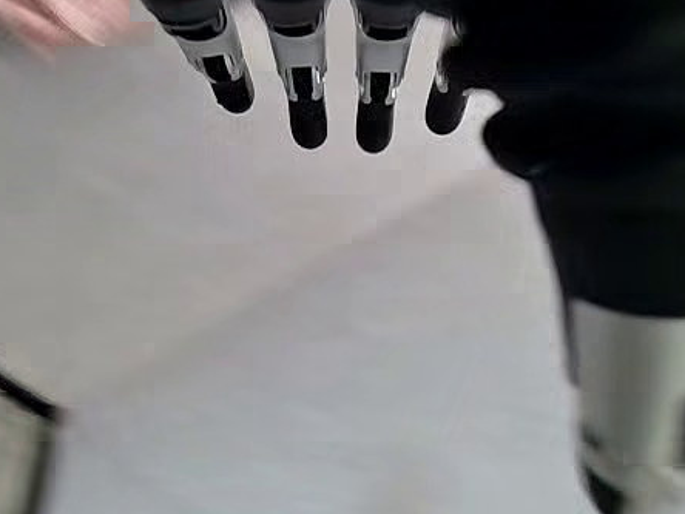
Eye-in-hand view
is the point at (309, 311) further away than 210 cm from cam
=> no
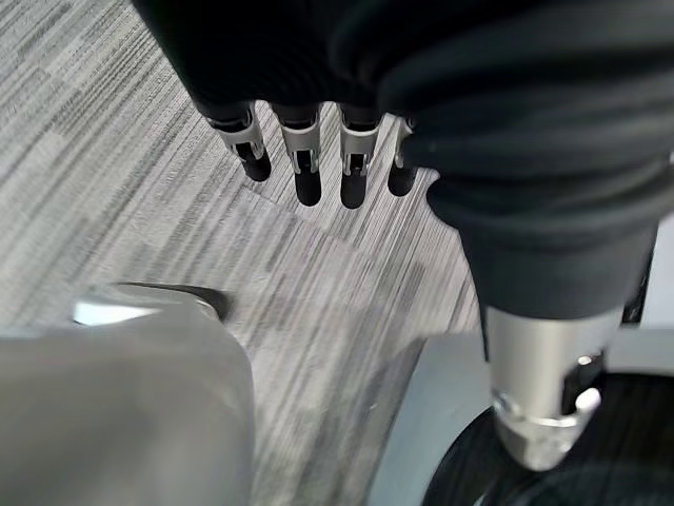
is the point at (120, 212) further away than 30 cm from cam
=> yes
